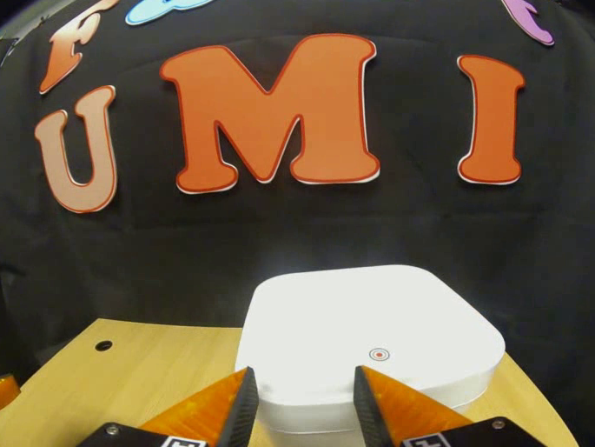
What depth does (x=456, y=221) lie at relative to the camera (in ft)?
1.530

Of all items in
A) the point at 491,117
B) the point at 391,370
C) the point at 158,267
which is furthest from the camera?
the point at 158,267

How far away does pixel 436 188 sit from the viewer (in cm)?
44.5

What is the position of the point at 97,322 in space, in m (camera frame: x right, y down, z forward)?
(-0.608, 0.315, 0.629)

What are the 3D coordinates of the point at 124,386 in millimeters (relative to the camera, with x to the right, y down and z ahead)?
(-350, 353, 381)

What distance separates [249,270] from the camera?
0.540 meters

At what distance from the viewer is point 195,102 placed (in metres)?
0.400

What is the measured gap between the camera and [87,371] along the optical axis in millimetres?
400

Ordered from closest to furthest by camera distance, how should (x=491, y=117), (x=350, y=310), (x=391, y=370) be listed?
(x=391, y=370) < (x=350, y=310) < (x=491, y=117)

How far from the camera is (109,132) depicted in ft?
1.395

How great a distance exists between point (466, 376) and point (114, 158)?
624 millimetres

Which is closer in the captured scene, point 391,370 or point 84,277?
point 391,370

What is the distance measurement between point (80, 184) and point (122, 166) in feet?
0.474

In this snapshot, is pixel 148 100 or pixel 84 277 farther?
pixel 84 277

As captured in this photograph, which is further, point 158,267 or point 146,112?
point 158,267

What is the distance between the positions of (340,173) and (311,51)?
0.777 feet

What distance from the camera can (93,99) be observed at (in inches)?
15.46

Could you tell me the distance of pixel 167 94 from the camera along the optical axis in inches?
15.59

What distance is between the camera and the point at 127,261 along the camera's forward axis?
553 mm

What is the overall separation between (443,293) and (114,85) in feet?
2.104

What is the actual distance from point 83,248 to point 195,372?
1.443ft

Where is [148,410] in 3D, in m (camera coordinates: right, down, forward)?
(-0.265, 0.357, 0.327)

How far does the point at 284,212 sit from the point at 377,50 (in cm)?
35.8
